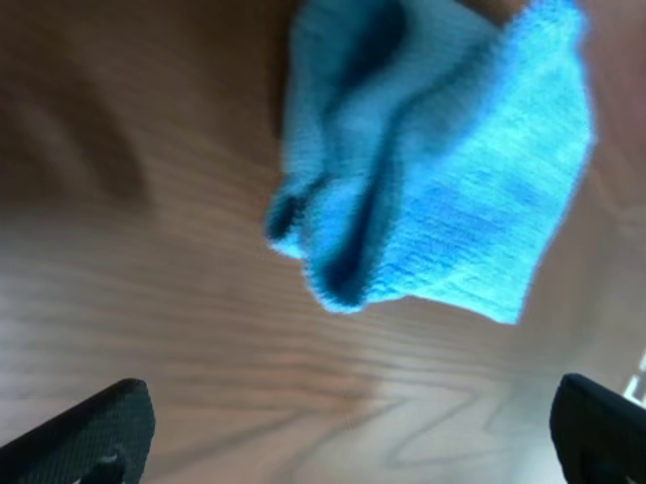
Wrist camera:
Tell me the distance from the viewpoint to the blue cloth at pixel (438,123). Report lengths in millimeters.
134mm
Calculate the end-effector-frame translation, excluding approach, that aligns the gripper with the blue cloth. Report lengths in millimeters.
30mm to the right; 46mm up
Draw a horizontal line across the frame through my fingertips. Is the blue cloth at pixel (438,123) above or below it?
above
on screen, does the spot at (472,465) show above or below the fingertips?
below
